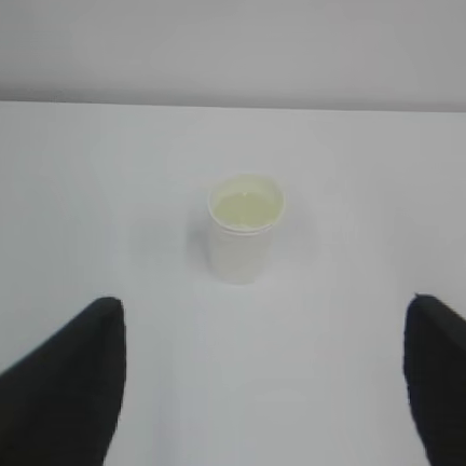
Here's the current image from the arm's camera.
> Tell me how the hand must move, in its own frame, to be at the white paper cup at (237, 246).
20 mm left, 130 mm down, 306 mm forward.
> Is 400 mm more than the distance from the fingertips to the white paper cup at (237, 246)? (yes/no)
Yes.
